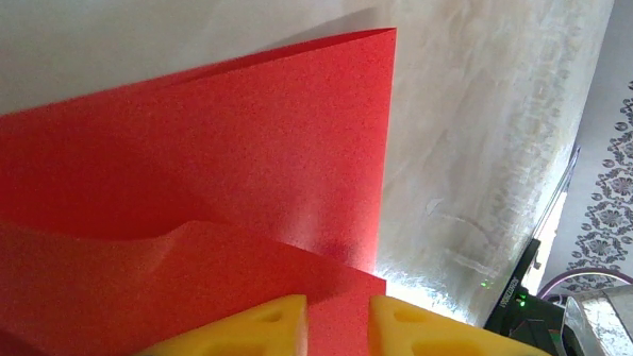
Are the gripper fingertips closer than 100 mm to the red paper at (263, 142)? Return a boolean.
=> True
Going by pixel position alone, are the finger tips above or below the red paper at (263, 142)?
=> Below
